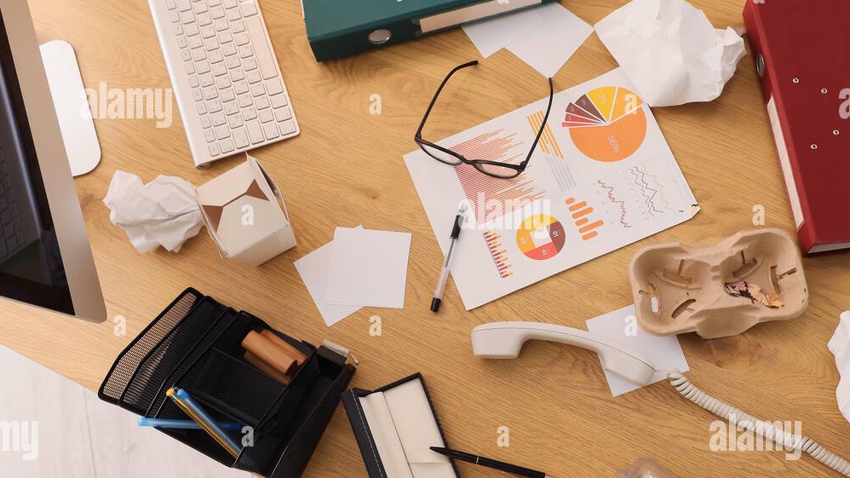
Question: Which is physically bigger? the paper with charts at [555, 191] or the black pen tray at [228, 387]
Answer: The paper with charts

Question: Quick check: width of the paper with charts at [555, 191]? [mm] No need to be exact.
Answer: 206mm

